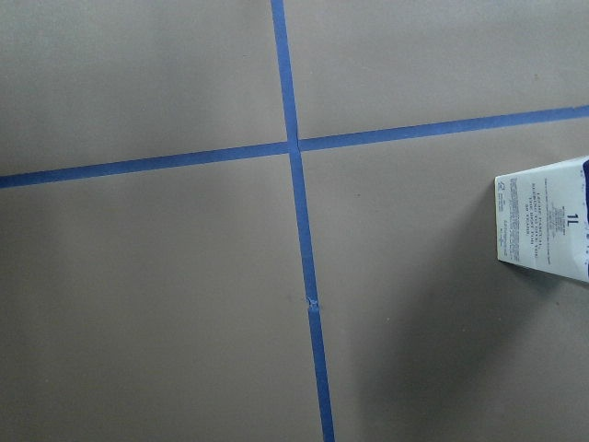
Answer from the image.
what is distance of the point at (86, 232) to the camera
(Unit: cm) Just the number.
36.0
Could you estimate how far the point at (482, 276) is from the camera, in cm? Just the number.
36.0
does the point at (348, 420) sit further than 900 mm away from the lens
no
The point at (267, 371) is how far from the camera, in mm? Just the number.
366
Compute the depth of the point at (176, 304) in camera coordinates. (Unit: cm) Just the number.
36.3
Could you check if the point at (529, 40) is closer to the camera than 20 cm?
no
